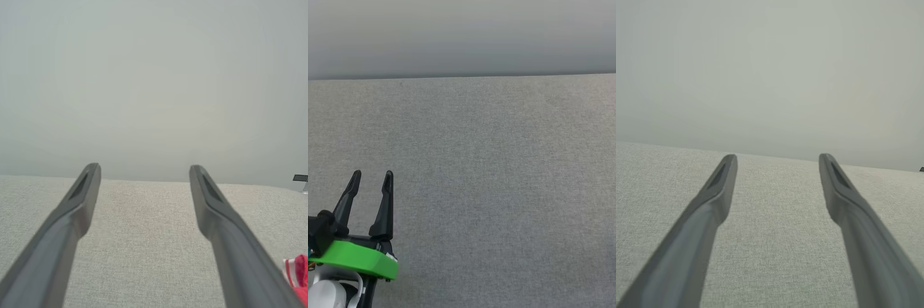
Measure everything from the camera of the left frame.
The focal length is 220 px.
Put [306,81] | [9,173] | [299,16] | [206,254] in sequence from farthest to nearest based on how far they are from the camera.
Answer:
[9,173] → [306,81] → [299,16] → [206,254]

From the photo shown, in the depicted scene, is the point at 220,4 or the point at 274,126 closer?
the point at 220,4

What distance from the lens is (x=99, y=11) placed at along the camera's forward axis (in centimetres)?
49.3

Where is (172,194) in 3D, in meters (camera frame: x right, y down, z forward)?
(0.034, 0.079, 0.436)

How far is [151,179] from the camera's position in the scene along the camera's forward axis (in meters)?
0.69

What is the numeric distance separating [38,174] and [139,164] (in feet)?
1.20

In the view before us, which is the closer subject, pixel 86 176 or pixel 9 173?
pixel 86 176

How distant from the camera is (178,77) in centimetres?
54.3

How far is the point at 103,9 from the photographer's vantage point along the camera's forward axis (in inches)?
19.31

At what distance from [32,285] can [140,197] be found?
369 mm

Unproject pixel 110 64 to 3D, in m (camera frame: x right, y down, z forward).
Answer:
(-0.108, -0.224, 0.547)

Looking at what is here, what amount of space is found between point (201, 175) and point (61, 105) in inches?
23.92

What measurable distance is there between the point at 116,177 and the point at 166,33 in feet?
1.42

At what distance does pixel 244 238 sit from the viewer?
7.1cm

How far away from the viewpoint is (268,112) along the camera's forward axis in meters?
0.56

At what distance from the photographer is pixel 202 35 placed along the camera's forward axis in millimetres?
496

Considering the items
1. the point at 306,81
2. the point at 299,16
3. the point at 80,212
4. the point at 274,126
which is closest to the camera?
the point at 80,212

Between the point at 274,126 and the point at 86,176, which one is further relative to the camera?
the point at 274,126

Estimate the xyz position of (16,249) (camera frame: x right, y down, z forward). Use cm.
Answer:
(-19.3, 13.5, 29.9)

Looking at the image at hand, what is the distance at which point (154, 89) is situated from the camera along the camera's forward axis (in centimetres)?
56.5

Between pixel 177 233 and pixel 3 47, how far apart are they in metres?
0.63

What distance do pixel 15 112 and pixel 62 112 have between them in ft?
0.52

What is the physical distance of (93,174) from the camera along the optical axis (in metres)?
0.10
